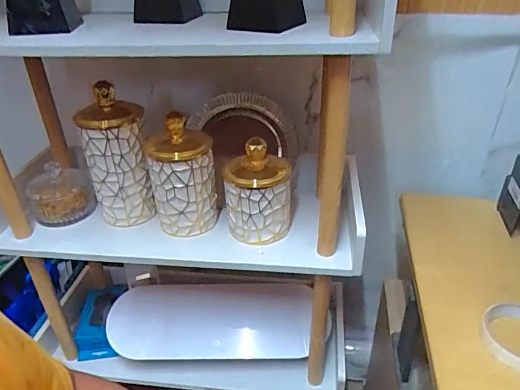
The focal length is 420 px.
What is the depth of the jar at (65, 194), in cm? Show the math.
Edge pixels: (25, 193), (94, 193)
Real size: about 12.2 cm
Size in pixels = 94 - 25 = 69 px
Depth = focal length * real size / size in pixels = 420 * 12.2 / 69 = 74.3 cm
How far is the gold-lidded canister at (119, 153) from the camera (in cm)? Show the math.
Edge pixels: (97, 80), (141, 224)
Real size: about 25.0 cm
Size in pixels = sqrt((141 - 97)^2 + (224 - 80)^2) = 151 px
Depth = focal length * real size / size in pixels = 420 * 25.0 / 151 = 69.5 cm
